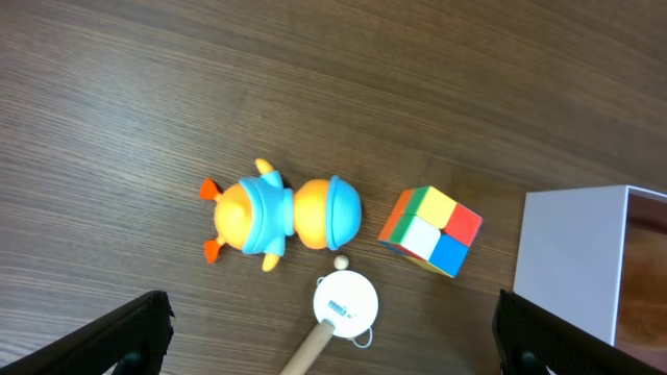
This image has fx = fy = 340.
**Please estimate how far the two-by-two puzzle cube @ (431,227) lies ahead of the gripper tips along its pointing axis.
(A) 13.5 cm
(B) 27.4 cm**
A

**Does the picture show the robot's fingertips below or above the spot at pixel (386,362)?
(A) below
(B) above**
B

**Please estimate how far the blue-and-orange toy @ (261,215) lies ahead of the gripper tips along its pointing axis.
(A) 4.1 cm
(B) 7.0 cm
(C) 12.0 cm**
C

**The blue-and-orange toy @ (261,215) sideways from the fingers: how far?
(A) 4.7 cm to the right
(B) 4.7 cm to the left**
B

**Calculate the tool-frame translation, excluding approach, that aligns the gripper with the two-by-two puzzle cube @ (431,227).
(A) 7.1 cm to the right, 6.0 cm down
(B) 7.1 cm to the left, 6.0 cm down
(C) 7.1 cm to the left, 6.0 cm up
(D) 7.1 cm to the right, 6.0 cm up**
A

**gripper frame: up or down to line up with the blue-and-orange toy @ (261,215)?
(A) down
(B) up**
A

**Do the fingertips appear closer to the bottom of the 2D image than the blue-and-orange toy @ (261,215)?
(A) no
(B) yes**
B

